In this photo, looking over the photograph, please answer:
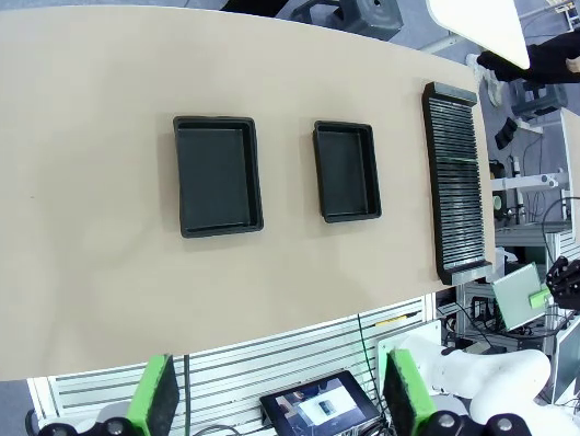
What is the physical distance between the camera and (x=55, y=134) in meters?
0.518

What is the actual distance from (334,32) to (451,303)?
182.2 centimetres

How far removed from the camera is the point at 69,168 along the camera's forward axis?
1.736ft

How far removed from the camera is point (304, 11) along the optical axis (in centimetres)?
171.5

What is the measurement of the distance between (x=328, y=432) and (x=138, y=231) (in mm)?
571

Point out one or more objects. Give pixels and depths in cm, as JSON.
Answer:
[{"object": "rack", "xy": [459, 179], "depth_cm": 92.0}]

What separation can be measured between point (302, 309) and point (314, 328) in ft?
0.635

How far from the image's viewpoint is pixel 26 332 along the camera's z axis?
0.484 m

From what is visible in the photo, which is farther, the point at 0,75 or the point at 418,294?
the point at 418,294

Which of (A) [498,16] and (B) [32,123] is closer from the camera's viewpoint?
(B) [32,123]

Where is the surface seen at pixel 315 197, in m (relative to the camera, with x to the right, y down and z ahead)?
(0.048, -0.038, 0.739)

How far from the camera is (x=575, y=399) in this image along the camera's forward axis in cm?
166.0

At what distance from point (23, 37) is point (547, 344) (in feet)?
7.175

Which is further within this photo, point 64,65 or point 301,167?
point 301,167

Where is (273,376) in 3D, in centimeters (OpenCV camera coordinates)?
(-3.7, 35.2, 83.3)

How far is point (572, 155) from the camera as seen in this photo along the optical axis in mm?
1400

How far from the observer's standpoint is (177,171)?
0.615m

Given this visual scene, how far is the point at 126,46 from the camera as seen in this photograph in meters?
0.573
